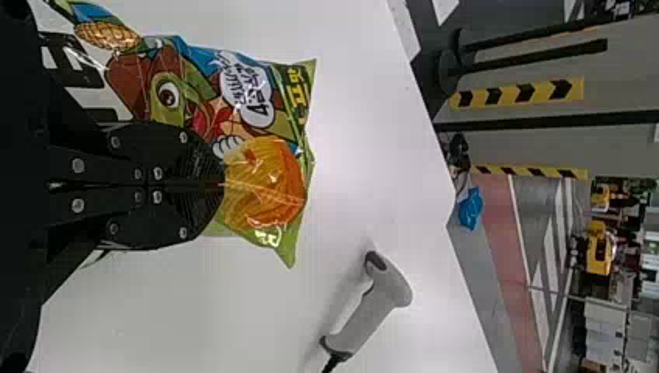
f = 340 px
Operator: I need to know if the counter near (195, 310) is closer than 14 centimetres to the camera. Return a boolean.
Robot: false
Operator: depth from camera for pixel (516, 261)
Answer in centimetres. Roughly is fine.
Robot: 436 centimetres
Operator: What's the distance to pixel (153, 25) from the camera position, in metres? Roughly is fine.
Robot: 0.29 metres
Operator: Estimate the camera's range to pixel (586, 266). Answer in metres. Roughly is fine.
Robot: 7.29 metres
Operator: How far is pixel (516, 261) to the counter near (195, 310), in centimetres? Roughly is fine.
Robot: 486 centimetres
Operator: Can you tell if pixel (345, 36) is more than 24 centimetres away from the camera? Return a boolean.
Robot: true
